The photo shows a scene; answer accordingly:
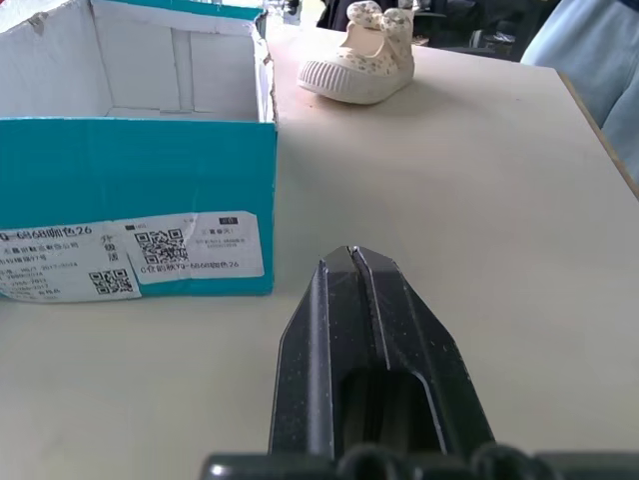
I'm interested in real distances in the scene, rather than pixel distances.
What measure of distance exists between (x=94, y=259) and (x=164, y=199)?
0.136 ft

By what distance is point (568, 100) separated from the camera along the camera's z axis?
0.461 m

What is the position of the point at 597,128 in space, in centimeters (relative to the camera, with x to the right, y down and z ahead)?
(28.0, -11.4, 38.8)

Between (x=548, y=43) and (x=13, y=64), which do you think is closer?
(x=13, y=64)

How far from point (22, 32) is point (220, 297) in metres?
0.159

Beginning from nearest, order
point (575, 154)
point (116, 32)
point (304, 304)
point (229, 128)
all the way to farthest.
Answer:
point (304, 304) → point (229, 128) → point (116, 32) → point (575, 154)

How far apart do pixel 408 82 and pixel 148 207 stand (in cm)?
35.0

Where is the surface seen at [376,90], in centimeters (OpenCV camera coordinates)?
(5.5, -14.3, 36.8)

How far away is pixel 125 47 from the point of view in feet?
0.895

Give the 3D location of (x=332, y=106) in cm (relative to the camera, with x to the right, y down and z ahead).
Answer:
(1.3, -12.5, 36.0)

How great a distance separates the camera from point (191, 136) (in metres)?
0.117

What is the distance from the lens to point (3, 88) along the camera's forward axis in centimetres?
16.8

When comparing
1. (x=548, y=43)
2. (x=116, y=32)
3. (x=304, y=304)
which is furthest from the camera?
(x=548, y=43)

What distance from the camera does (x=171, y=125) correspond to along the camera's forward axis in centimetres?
11.5

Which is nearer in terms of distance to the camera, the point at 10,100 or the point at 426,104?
the point at 10,100

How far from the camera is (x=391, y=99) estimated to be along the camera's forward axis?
0.388m

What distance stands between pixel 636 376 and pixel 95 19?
1.199 feet

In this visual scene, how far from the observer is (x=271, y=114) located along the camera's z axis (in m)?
0.130

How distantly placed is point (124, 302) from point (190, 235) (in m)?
0.053

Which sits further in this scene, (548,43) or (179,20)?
(548,43)

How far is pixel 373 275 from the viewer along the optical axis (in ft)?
0.249

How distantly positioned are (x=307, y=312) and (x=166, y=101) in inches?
11.01

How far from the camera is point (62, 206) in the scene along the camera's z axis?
13.0 cm
